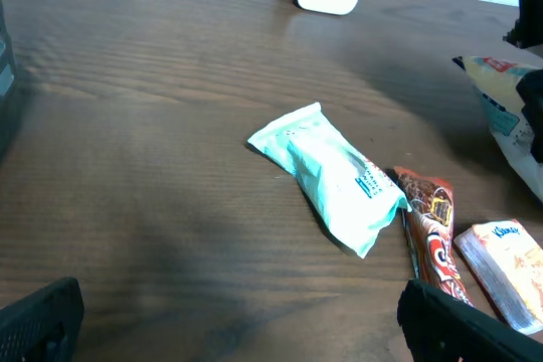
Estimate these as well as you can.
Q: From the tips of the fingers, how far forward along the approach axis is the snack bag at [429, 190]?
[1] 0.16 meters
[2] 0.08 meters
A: [1] 0.16 meters
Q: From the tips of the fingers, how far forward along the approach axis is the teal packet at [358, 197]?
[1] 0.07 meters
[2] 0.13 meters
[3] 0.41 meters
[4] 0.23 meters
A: [2] 0.13 meters
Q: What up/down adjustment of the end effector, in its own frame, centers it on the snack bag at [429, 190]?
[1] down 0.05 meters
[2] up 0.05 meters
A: [1] down 0.05 meters
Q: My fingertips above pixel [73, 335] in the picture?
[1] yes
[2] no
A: [1] yes
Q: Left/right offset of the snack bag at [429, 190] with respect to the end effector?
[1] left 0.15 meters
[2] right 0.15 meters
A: [2] right 0.15 meters
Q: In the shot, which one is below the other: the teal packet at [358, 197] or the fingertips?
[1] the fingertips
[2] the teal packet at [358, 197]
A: [1] the fingertips
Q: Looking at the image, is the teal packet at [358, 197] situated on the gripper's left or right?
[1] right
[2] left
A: [1] right
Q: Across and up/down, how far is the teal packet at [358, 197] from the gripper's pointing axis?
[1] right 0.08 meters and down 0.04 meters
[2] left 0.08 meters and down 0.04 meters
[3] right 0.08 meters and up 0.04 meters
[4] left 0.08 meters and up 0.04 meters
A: [1] right 0.08 meters and down 0.04 meters
